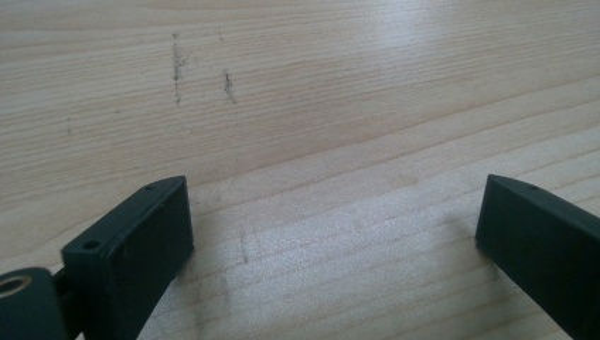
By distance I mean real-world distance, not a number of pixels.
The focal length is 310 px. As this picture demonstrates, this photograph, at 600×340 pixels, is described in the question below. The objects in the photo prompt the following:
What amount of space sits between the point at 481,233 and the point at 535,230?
2.6cm

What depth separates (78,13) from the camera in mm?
149

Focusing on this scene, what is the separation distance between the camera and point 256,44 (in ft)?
0.451

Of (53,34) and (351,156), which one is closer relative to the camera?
(351,156)

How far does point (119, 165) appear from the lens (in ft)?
0.365

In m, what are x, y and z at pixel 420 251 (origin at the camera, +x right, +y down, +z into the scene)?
(0.038, 0.025, 0.096)

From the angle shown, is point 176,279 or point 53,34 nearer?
point 176,279

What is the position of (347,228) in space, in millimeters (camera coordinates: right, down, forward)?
(15, 19, 100)

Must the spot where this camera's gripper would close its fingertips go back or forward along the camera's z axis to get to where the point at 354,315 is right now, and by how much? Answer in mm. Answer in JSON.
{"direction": "back", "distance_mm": 25}

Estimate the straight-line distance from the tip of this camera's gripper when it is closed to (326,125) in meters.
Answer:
0.025

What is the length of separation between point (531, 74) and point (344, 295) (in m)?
0.120

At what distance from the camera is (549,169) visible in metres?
0.108

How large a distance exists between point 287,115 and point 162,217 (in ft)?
0.211

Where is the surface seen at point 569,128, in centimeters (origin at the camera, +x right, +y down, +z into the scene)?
(10.2, -1.6, 11.6)

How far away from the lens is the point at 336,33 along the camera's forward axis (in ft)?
0.460

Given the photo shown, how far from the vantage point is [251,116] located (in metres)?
0.120

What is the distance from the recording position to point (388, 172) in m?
0.109

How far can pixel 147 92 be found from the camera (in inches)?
4.97

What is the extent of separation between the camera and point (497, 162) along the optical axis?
11.0 centimetres

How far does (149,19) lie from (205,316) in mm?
136

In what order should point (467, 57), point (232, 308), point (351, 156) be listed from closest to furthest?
point (232, 308) → point (351, 156) → point (467, 57)

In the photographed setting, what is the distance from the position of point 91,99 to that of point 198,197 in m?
0.067

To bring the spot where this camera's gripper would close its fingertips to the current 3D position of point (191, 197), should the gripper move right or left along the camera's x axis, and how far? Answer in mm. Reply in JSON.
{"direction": "left", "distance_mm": 47}

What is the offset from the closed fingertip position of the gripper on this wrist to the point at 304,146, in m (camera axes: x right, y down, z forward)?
(-0.008, -0.016, 0.000)

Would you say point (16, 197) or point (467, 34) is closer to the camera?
point (16, 197)

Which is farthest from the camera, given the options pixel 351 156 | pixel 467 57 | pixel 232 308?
pixel 467 57

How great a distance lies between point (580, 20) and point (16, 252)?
0.245 metres
